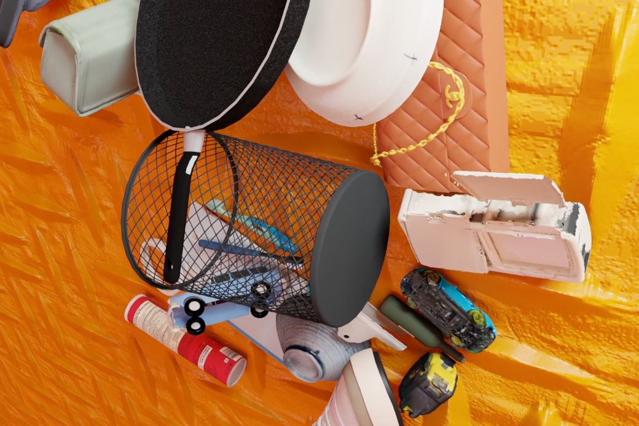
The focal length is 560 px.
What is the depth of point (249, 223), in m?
0.696
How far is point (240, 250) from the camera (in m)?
0.713
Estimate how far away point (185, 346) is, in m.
0.887
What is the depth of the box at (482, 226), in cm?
45.1
